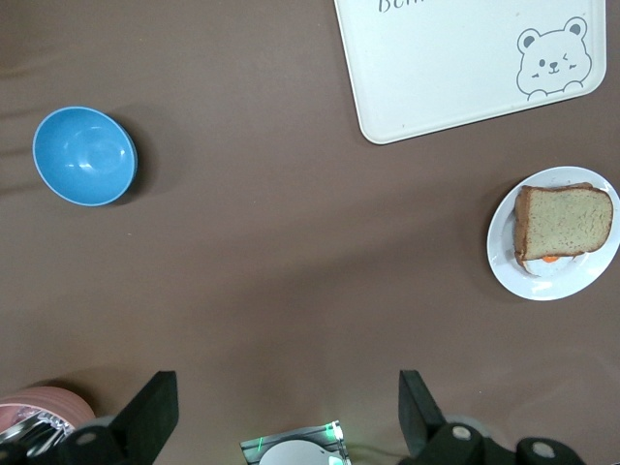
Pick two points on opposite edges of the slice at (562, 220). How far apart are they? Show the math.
True size ≈ 10.6 cm
Opposite edges: (561, 187), (565, 256)
Size in the image = sqrt((565 - 561)^2 + (256 - 187)^2) = 69 px
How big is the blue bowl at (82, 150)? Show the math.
True size ≈ 13.4 cm
Opposite edges: (51, 188), (117, 123)
Size in the image = sqrt((117 - 51)^2 + (188 - 123)^2) = 93 px
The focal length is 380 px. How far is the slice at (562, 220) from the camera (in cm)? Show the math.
Depth = focal length * true size / size in the image = 380 * 10.6 / 69 = 58.4 cm
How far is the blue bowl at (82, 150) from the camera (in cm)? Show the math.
Depth = focal length * true size / size in the image = 380 * 13.4 / 93 = 54.8 cm
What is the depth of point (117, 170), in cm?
55.8
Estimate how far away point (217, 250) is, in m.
0.609
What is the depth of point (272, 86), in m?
0.549
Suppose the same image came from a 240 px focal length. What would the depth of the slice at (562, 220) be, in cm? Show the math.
Depth = focal length * true size / size in the image = 240 * 10.6 / 69 = 36.9 cm
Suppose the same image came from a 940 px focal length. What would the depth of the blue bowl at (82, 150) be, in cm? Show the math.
Depth = focal length * true size / size in the image = 940 * 13.4 / 93 = 135.4 cm
